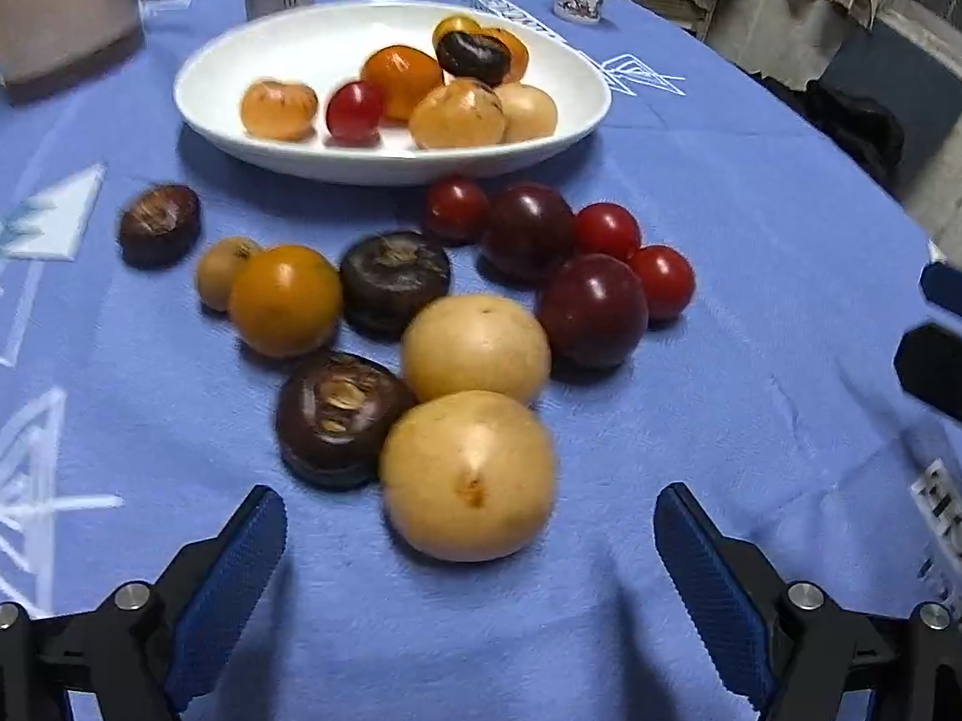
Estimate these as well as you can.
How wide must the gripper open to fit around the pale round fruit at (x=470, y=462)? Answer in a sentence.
My estimate is 4.3 centimeters.
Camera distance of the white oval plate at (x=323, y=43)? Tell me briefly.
Roughly 32.2 centimeters.
